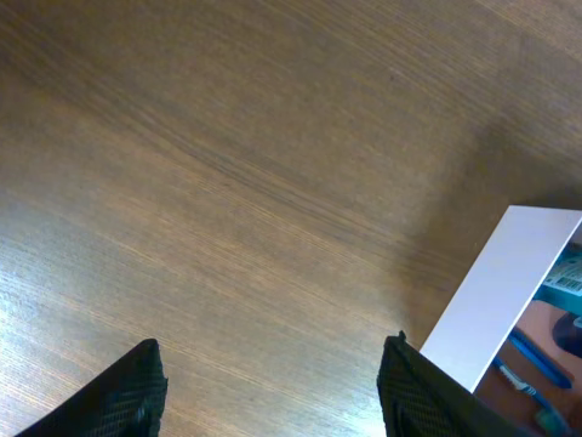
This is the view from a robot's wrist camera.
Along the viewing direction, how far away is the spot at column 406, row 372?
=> 7.8 centimeters
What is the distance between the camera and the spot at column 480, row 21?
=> 40.0 centimeters
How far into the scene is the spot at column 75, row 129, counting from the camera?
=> 36.5 centimeters
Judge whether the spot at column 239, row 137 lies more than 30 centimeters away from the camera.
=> Yes
